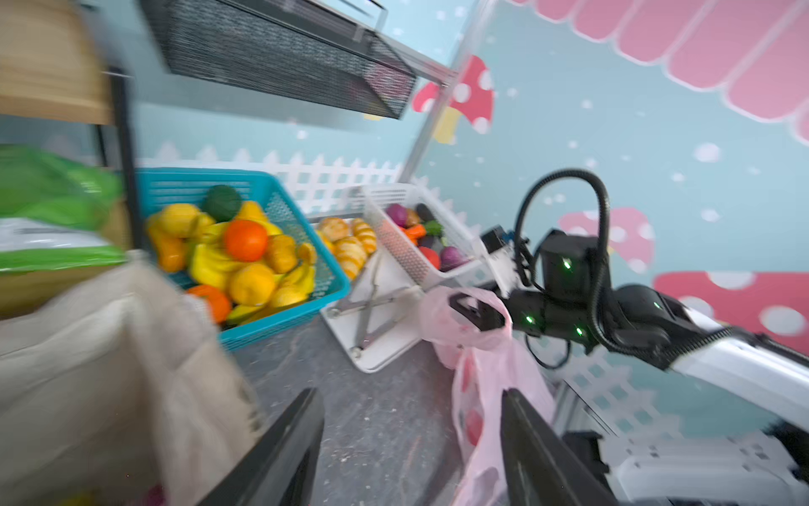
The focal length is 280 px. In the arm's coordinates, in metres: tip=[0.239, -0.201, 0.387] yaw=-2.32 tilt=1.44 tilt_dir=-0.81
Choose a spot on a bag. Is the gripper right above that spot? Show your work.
Bag: at (490, 359)
Where the gripper would land: below the image
Offset right in the image ≈ 0.226 m
Offset up in the image ≈ 0.201 m
Image right, in the arm's axes = (cos(yaw), sin(yaw)) = (cos(-2.32), sin(-2.32)) = (-0.681, -0.732)
Image up, in the arm's axes = (-sin(yaw), cos(yaw)) = (0.732, -0.681)
Move = offset right × image right + offset up × image up = 0.226 × (-0.681, -0.732) + 0.201 × (0.732, -0.681) = (-0.007, -0.302) m
New position = tip + move = (0.239, -0.201) + (-0.007, -0.302) = (0.232, -0.503) m
Distance to move = √((-0.007)² + (-0.302)²) = 0.302 m
Lined up (within 0.02 m)? 0.302 ≥ 0.02, so no
